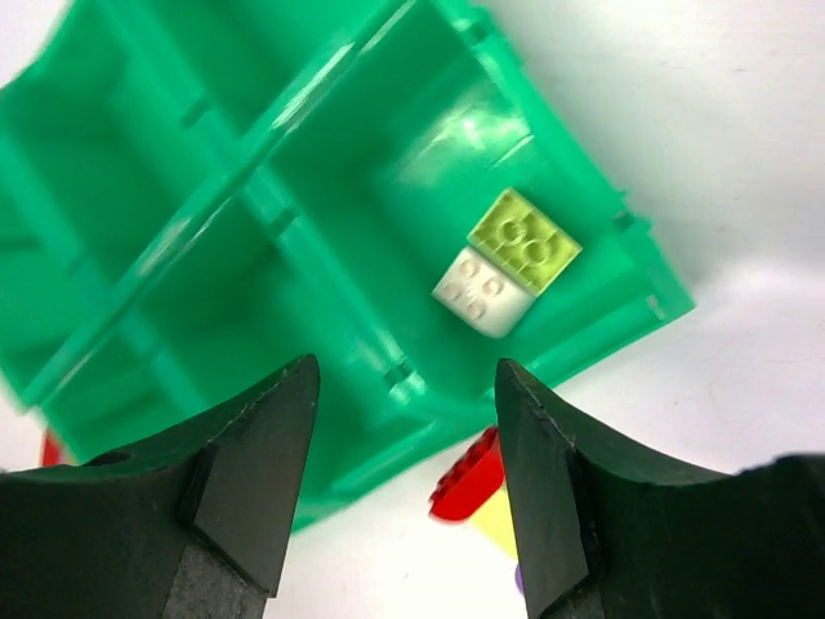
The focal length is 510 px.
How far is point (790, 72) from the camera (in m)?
0.221
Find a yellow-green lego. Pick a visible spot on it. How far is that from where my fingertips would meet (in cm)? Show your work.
Where the fingertips would meet: pixel (404, 369), depth ~ 14.9 cm
Yellow-green lego: pixel (522, 237), depth ~ 25.2 cm
Ahead = object depth - fingertip depth = 25.2 - 14.9 = 10.3 cm
Right of the fingertips ~ 5.5 cm
Down from the fingertips ~ -5.3 cm
Distance = sqrt(ahead**2 + right**2 + down**2) = sqrt(10.3**2 + 5.5**2 + (-5.3)**2) = 12.8 cm
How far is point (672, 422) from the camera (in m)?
0.275
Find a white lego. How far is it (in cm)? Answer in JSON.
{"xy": [484, 292], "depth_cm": 26.7}
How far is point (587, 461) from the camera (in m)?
0.075
